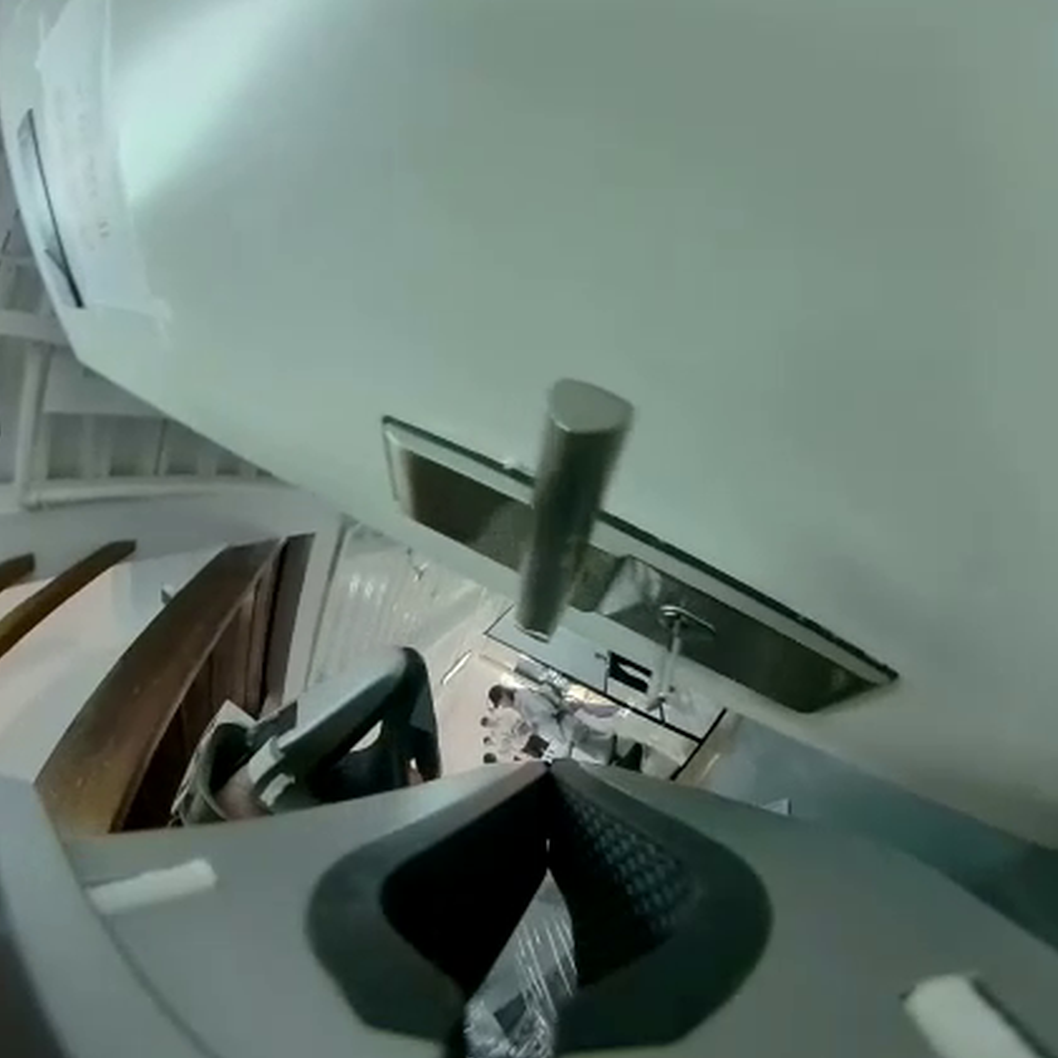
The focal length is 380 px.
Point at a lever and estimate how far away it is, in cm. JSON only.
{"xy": [568, 510], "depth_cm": 10.8}
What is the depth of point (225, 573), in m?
1.115
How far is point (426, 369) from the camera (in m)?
0.159
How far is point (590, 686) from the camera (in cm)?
240.8
